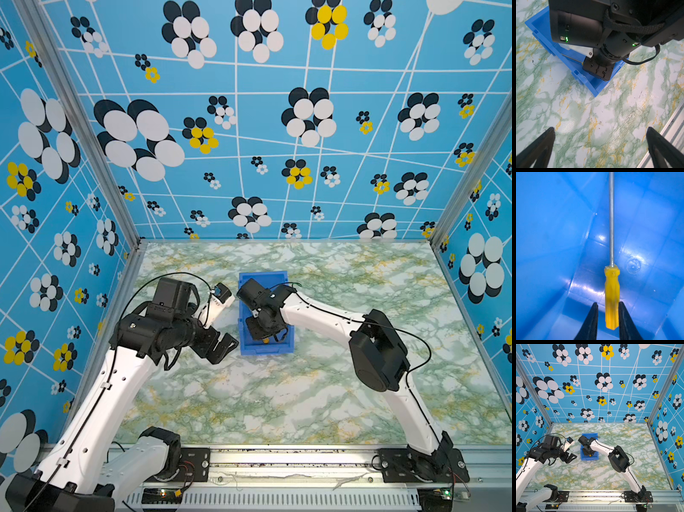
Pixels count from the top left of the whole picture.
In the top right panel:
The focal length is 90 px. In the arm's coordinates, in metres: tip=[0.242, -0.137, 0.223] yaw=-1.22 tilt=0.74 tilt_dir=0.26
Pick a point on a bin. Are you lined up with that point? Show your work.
Bin: pixel (541, 26)
Spot straight below the gripper: (590, 116)
Gap right in the image ≈ -0.138 m
Gap up in the image ≈ 0.221 m
Image right, in the arm's axes = (cos(yaw), sin(yaw)) = (cos(-1.22), sin(-1.22)) = (0.344, -0.939)
Image up, in the arm's axes = (-sin(yaw), cos(yaw)) = (0.939, 0.344)
Move = gap right * image right + gap up * image up = -0.138 * (0.344, -0.939) + 0.221 * (0.939, 0.344) = (0.160, 0.206) m
New position = tip + move = (0.242, -0.137) + (0.160, 0.206) = (0.402, 0.069) m
Distance to move = sqrt(0.160^2 + 0.206^2) = 0.261 m
Lined up (within 0.02 m)? 0.261 >= 0.02, so no
